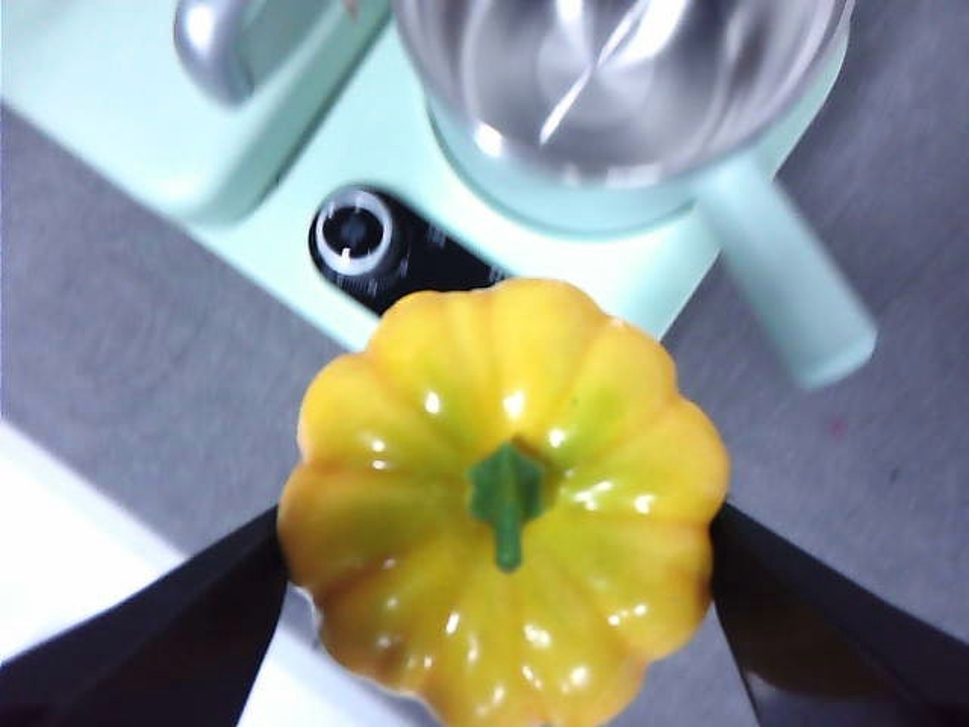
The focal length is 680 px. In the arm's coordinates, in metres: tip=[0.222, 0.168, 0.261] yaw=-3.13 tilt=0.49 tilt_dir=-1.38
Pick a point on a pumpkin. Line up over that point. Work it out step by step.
Pumpkin: pixel (503, 502)
Where the gripper would land: (502, 525)
Error right in the image ≈ 0.002 m
Error up in the image ≈ 0.006 m
Image right, in the arm's axes = (cos(yaw), sin(yaw)) = (cos(-3.13), sin(-3.13)) = (-1.000, -0.012)
Image up, in the arm's axes = (-sin(yaw), cos(yaw)) = (0.012, -1.000)
Move = error right × image right + error up × image up = 0.002 × (-1.000, -0.012) + 0.006 × (0.012, -1.000) = (-0.002, -0.006) m
New position = tip + move = (0.222, 0.168) + (-0.002, -0.006) = (0.220, 0.162) m
Distance to move = √((-0.002)² + (-0.006)²) = 0.006 m
Lined up before moving (within 0.02 m)? 0.006 < 0.02, so yes
